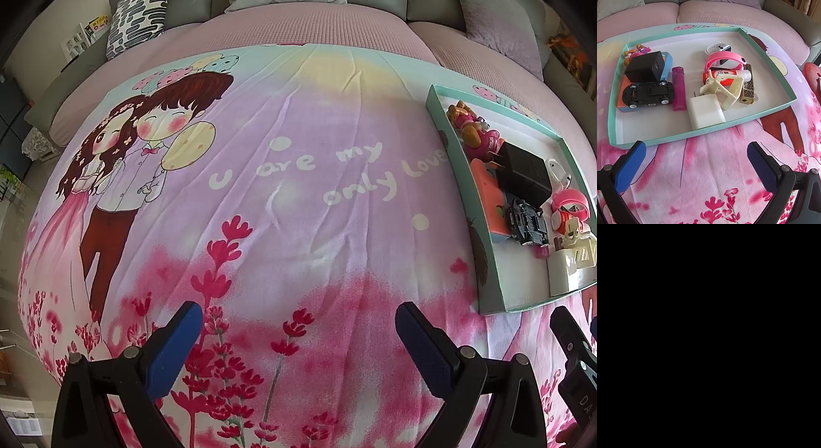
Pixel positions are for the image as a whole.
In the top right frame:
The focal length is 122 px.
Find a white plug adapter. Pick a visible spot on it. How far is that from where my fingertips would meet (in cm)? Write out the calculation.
Where the fingertips would meet: pixel (696, 140), depth ≈ 12.9 cm
White plug adapter: pixel (705, 113), depth ≈ 14.4 cm
Forward = object depth - fingertip depth = 14.4 - 12.9 = 1.5 cm
Right of the fingertips ≈ 1.0 cm
Down from the fingertips ≈ -2.8 cm
Distance = √(forward² + right² + down²) = √(1.5² + 1.0² + (-2.8)²) = 3.3 cm
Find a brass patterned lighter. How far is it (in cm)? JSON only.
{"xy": [747, 87], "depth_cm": 17.6}
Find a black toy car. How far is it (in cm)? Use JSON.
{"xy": [648, 93], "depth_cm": 15.3}
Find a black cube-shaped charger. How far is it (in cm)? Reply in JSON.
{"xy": [645, 67], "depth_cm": 14.6}
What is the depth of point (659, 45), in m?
0.254
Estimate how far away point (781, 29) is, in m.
0.425
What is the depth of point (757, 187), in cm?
11.9
